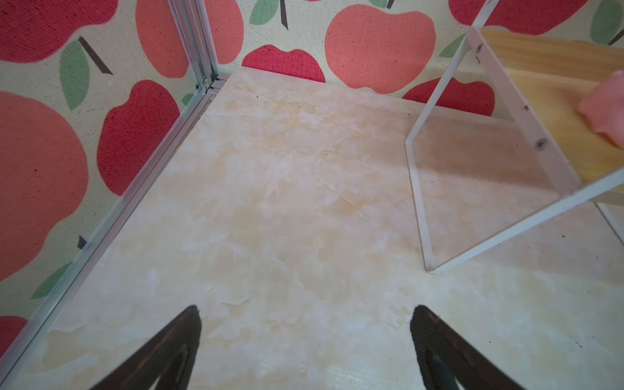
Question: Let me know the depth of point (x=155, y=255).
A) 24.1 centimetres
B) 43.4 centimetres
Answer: A) 24.1 centimetres

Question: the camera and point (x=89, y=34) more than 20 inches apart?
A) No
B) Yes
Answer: A) No

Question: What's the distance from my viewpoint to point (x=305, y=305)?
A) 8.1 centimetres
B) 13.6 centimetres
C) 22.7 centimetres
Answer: C) 22.7 centimetres

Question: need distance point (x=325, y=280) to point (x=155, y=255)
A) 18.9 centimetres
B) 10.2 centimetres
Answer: A) 18.9 centimetres

